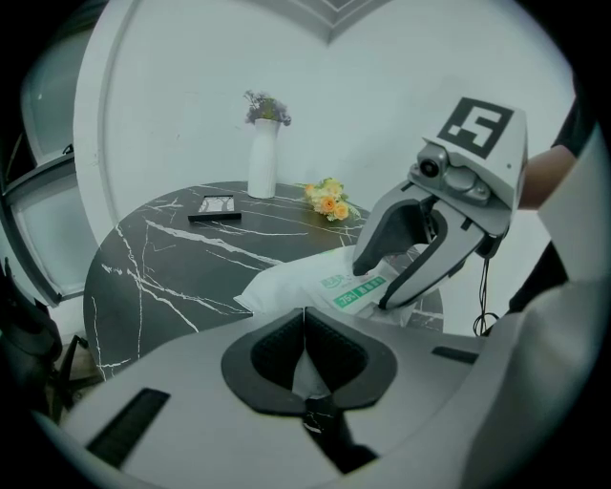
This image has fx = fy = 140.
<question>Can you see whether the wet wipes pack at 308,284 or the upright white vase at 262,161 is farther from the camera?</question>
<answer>The upright white vase lies farther out.</answer>
